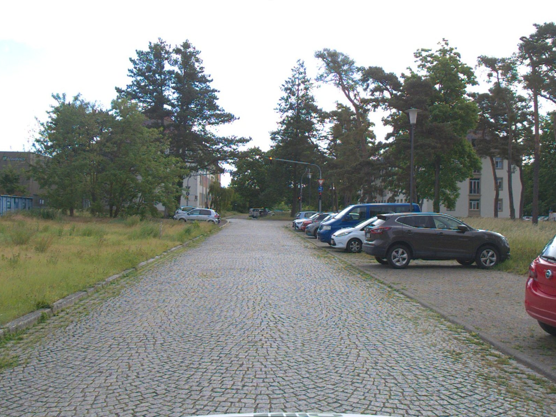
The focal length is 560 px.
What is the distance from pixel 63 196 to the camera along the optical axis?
149 ft

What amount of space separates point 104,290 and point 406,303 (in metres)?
5.82

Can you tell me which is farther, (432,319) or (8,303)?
(432,319)

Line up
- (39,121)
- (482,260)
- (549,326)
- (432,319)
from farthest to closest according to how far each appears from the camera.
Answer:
(39,121) → (482,260) → (432,319) → (549,326)

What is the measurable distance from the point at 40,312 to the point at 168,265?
7.48 m

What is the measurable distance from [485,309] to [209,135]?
6177 centimetres

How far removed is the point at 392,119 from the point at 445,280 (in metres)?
35.8

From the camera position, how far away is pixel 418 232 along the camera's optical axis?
54.1ft

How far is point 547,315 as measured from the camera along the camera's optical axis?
22.8ft

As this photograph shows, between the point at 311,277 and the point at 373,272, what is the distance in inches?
98.1

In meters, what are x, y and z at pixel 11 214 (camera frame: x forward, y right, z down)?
(37.57, -18.01, 0.40)

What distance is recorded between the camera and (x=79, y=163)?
49.2 meters

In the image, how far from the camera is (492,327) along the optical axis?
319 inches

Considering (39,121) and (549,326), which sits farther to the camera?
(39,121)

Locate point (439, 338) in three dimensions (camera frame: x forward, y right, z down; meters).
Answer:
(7.23, 2.06, 1.59)

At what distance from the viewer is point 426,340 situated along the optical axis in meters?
6.99

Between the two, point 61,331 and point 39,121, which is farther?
point 39,121

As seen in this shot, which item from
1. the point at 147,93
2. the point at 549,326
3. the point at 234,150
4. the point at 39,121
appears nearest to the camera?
the point at 549,326

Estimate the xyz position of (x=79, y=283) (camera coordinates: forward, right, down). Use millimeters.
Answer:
(10363, -3680, 1320)

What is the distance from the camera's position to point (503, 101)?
2908 inches

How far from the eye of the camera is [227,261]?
54.8ft

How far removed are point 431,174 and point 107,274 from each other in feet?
176

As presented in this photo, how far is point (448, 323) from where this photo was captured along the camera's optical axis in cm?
842
